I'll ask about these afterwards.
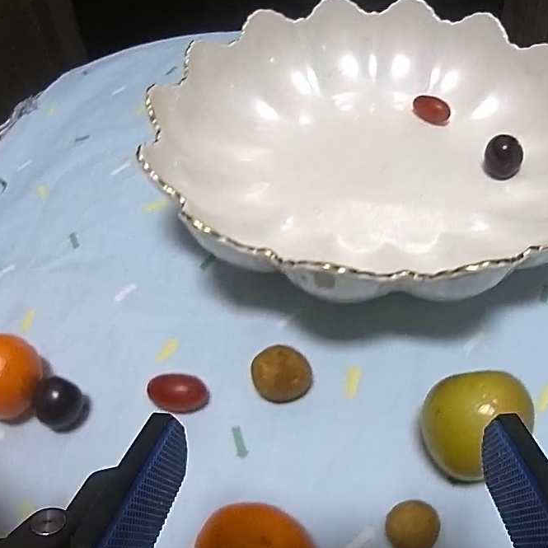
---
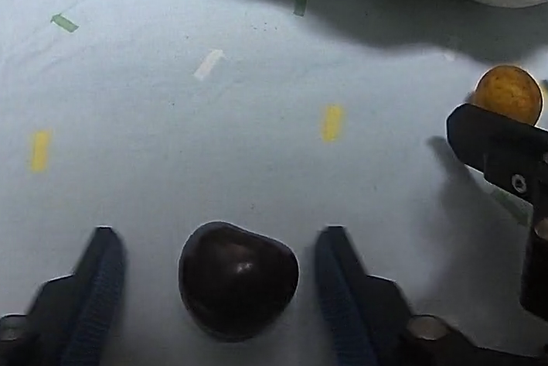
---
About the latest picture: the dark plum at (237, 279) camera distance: 103 mm
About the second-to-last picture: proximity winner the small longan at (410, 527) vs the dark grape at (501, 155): the small longan
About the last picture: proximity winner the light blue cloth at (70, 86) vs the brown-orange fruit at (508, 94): the brown-orange fruit
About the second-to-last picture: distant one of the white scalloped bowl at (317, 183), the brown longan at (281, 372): the white scalloped bowl
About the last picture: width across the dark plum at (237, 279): 27 mm
